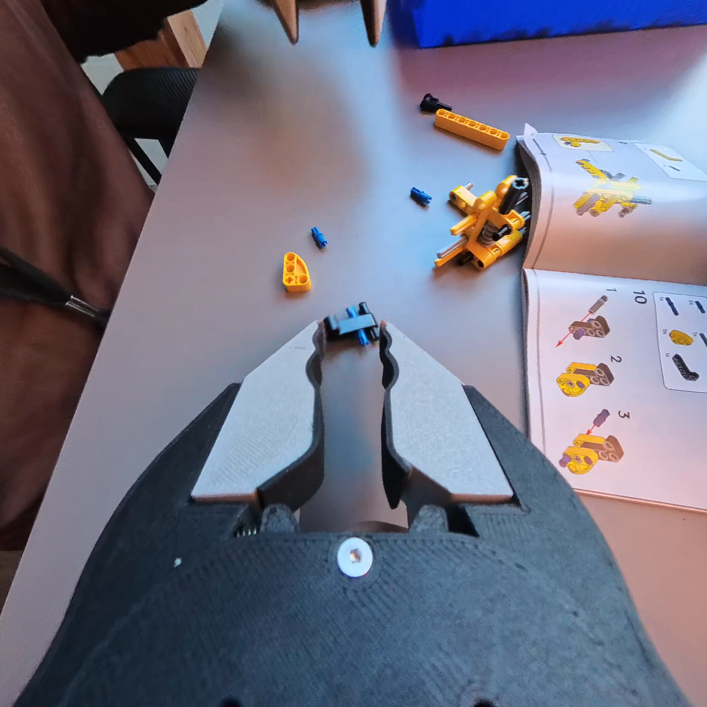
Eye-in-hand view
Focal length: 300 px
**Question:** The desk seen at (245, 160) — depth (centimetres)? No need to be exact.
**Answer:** 22 cm.

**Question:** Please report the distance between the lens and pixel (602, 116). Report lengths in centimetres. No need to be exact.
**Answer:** 22 cm.

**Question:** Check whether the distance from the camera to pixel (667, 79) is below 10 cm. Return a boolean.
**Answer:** False

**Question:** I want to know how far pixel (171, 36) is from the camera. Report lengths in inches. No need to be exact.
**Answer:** 28 in.

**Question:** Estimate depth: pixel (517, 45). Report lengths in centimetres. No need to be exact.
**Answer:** 25 cm.

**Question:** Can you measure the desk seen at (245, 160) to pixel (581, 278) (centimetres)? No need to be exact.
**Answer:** 24 cm.

